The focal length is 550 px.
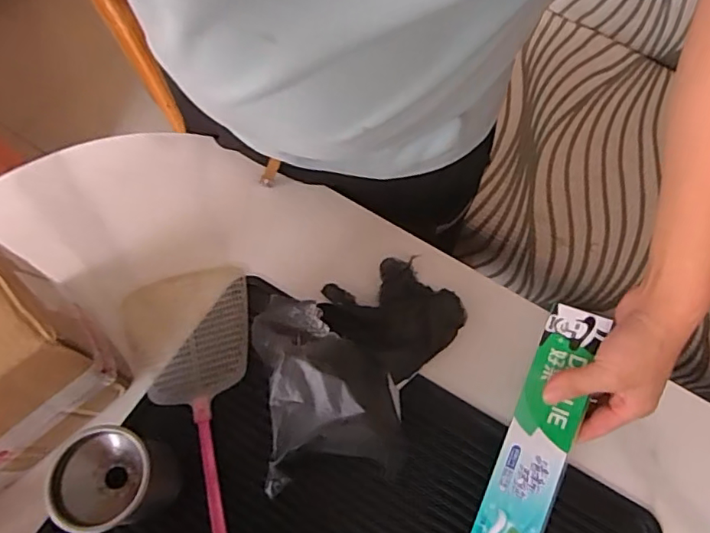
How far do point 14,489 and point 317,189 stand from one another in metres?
0.407

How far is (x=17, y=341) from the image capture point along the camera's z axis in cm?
42.9

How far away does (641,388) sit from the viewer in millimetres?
404

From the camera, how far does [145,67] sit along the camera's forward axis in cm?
122.3

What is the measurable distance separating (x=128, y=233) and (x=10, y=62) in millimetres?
1642

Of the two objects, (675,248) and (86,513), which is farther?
(86,513)

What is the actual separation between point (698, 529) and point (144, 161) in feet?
2.306

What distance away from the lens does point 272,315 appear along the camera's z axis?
52.4 cm

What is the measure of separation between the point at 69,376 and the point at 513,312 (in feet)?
1.341

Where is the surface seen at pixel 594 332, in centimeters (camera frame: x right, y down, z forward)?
(20.2, 5.6, 44.4)

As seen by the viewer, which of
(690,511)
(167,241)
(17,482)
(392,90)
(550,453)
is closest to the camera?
(392,90)

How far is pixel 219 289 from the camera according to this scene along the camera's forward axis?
0.606 meters

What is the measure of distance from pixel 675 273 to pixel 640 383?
3.51 inches

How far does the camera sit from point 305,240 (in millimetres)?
631

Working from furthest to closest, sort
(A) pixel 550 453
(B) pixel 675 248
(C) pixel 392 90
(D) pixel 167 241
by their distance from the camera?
(D) pixel 167 241 → (A) pixel 550 453 → (B) pixel 675 248 → (C) pixel 392 90

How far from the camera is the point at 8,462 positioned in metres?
0.486

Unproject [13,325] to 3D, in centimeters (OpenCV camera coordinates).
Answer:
(-24.8, 4.4, 43.7)

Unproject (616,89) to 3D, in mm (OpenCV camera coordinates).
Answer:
(517, -350, 1035)

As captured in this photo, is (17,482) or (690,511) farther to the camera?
(17,482)

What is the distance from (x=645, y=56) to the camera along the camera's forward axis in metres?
1.047

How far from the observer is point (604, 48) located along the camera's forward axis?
1.062 meters

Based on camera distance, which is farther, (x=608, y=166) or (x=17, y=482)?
(x=608, y=166)

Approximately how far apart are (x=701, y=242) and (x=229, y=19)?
33.5 centimetres
